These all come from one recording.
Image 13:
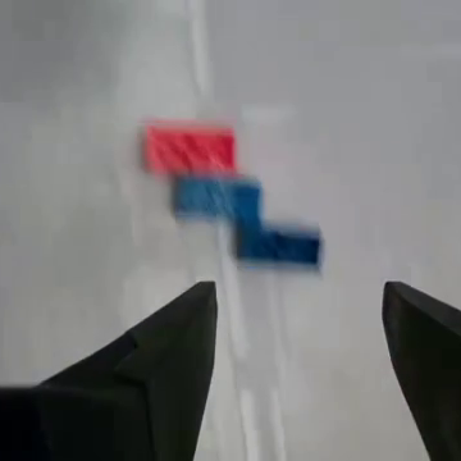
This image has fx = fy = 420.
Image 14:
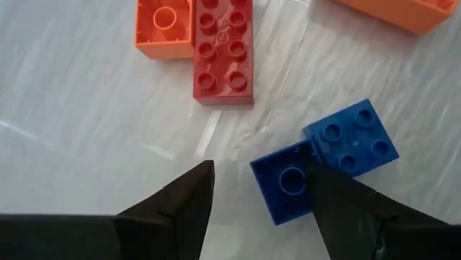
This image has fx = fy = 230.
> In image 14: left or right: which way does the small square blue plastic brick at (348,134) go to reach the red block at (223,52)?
left
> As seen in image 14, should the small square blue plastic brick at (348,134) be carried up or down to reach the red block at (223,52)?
up
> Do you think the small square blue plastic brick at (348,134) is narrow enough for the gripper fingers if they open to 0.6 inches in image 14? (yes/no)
no
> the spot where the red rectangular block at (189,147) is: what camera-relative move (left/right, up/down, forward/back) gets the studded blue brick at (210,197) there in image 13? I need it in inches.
left: 0.6 inches; up: 1.4 inches; back: 0.2 inches
